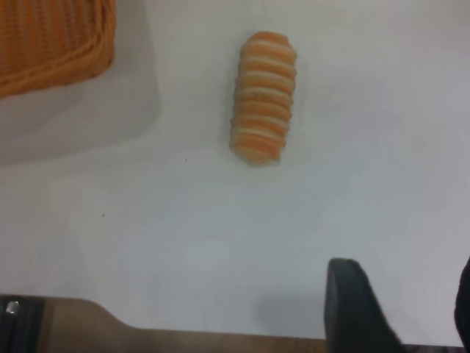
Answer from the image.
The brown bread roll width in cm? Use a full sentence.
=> A grasp on the brown bread roll requires a jaw opening of about 5.9cm.
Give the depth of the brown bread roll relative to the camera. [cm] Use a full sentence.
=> The range from the camera to the brown bread roll is 45.9cm.
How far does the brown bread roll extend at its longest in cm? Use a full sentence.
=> End to end, the brown bread roll spans about 14.3cm.
